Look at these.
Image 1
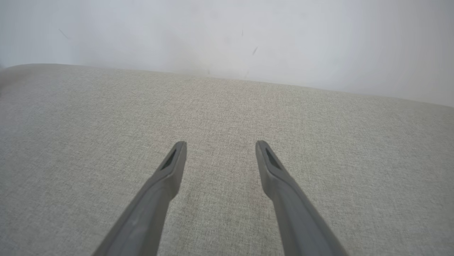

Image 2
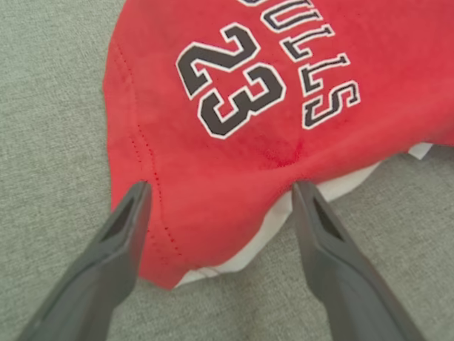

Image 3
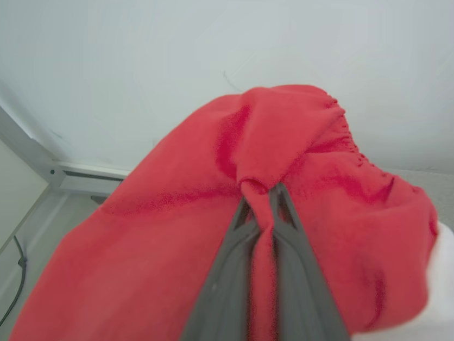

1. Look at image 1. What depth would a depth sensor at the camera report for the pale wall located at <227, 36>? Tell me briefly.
I'd say 39.2 centimetres.
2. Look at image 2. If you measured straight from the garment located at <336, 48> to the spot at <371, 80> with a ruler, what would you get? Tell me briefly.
That's roughly 1.7 centimetres.
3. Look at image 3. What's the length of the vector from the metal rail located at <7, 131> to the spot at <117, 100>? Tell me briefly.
It comes to 24.9 centimetres.
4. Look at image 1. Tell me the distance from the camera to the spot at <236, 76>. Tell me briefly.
I'd estimate 45.3 centimetres.
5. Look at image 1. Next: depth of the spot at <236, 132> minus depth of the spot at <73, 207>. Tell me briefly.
Around 5.9 centimetres deeper.
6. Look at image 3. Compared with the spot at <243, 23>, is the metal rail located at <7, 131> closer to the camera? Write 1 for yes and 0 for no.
0
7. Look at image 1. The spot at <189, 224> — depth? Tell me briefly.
The spot at <189, 224> sits about 12.6 centimetres away.
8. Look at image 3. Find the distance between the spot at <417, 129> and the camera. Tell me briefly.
Depth: 36.4 centimetres.
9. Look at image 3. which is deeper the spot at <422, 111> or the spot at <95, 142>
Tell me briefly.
The farther one is the spot at <95, 142>.
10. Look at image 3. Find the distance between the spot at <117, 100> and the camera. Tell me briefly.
50.8 centimetres, roughly.
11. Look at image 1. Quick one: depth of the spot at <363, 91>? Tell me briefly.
About 40.1 centimetres from the camera.
